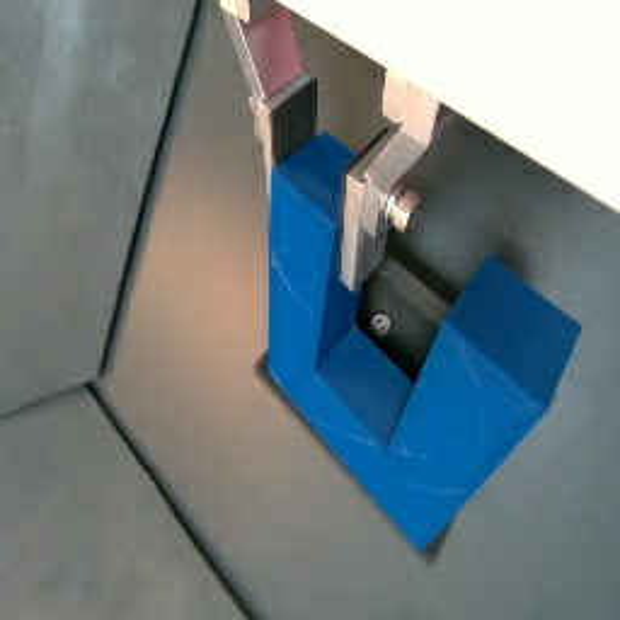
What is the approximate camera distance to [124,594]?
28.5 cm

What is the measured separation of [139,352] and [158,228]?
83mm

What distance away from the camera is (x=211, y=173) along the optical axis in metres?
0.267

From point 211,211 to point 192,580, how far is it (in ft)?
0.693

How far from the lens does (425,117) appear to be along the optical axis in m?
0.097

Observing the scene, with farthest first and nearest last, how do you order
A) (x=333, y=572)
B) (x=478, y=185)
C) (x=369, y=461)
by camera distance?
1. (x=333, y=572)
2. (x=478, y=185)
3. (x=369, y=461)

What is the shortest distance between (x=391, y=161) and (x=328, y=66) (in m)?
0.136

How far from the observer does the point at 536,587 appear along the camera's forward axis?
19.4 cm

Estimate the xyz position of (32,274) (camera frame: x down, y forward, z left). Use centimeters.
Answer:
(-2.0, 29.5, 21.3)

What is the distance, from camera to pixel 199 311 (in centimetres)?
28.4

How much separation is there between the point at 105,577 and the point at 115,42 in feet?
0.965

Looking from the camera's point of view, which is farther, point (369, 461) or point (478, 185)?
point (478, 185)

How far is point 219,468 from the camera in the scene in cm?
28.9

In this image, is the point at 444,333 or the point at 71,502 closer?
the point at 444,333

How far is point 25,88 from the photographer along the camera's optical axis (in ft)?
0.823

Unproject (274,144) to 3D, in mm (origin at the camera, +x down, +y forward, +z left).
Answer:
(-43, 132, 10)

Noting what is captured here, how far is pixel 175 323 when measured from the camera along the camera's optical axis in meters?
0.297

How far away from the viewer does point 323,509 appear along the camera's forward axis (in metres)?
0.249

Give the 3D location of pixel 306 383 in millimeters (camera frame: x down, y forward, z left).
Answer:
(27, 180, -1)

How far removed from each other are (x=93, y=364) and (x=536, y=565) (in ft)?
1.122

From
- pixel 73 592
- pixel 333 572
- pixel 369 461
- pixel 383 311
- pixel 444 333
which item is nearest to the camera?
pixel 444 333

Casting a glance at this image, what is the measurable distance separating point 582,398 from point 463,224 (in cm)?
8.3

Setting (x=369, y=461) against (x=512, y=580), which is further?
(x=512, y=580)
